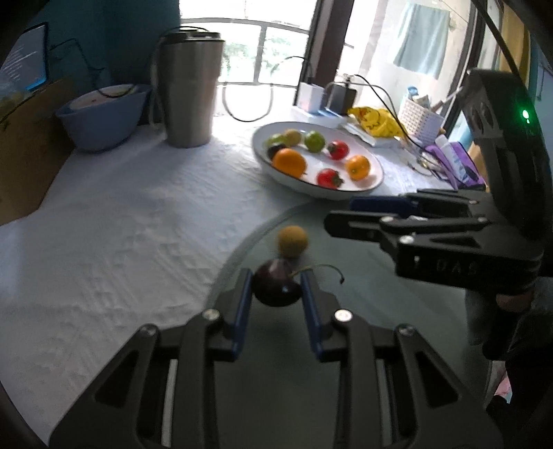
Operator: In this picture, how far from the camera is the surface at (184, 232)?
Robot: Approximately 0.17 m.
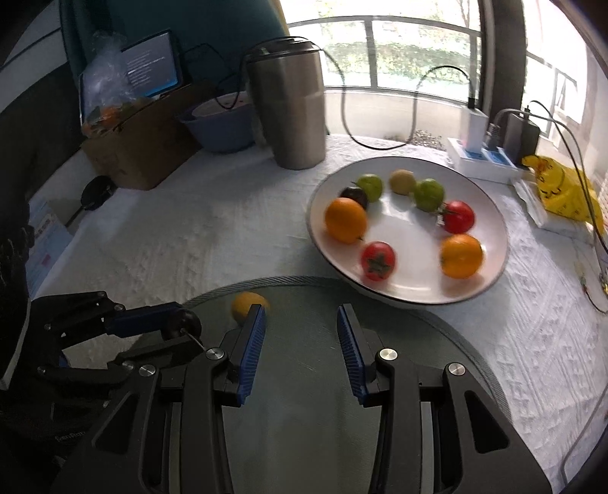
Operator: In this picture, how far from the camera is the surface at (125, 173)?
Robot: Approximately 0.31 m.
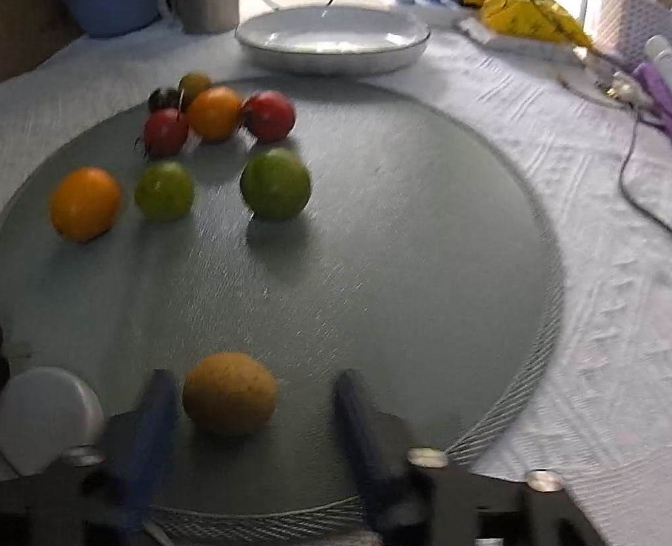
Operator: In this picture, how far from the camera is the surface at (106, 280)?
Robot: Approximately 0.16 m.
